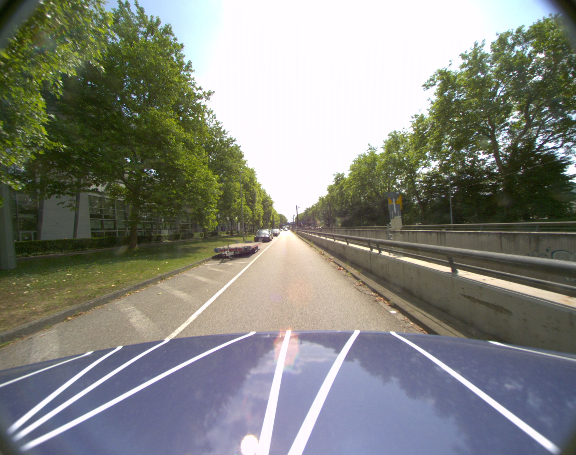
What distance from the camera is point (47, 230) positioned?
2567 cm

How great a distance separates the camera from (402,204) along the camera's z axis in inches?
1462

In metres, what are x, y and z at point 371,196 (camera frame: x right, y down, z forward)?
(20.05, -8.00, 49.44)

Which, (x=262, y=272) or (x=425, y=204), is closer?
(x=262, y=272)

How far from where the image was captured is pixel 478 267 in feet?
35.8

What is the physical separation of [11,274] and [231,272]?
353 inches

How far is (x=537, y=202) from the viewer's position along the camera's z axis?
17.3m

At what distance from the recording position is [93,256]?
1418cm

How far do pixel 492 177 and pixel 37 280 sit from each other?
3514cm

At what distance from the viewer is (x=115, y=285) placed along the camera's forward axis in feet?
21.2

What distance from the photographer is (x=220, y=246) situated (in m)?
20.3

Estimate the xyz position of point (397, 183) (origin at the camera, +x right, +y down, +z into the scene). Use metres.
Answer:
(20.19, -8.66, 37.70)

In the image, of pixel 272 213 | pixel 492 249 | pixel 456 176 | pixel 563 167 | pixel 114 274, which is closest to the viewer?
pixel 114 274

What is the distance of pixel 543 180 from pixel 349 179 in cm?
2333

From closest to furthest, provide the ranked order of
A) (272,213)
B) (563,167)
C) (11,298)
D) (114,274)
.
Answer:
(11,298), (114,274), (563,167), (272,213)

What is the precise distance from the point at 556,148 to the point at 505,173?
11.3 feet

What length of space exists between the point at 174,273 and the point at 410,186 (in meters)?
37.4

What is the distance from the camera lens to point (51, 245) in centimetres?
1636

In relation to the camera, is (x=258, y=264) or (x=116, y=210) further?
(x=116, y=210)

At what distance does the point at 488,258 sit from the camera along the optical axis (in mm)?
10369

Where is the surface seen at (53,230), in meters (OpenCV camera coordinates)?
(-30.69, 0.14, 26.34)

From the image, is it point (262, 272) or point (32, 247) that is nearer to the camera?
point (262, 272)

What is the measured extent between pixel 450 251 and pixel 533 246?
4418 millimetres
